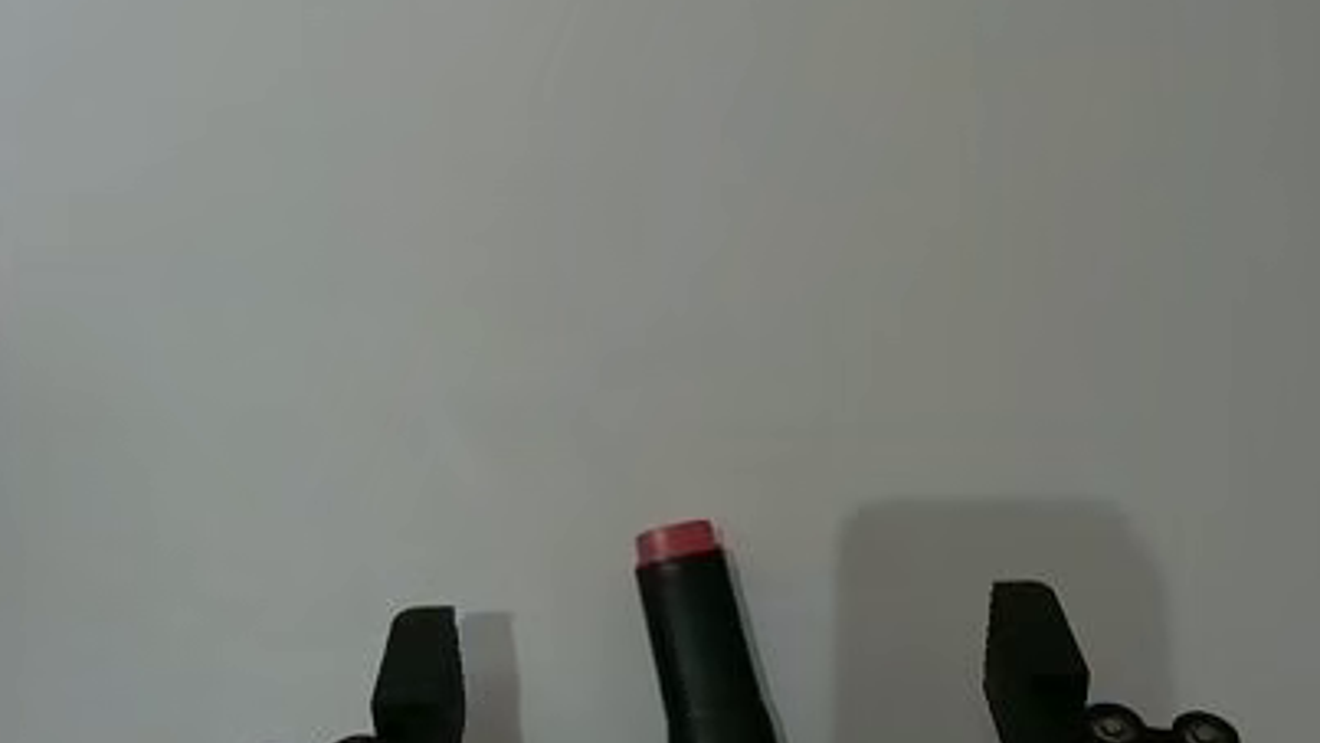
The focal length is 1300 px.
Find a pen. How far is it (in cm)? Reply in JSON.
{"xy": [709, 698], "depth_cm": 18.4}
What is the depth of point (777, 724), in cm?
20.2
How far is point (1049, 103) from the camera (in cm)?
25.1
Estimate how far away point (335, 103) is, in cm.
23.4
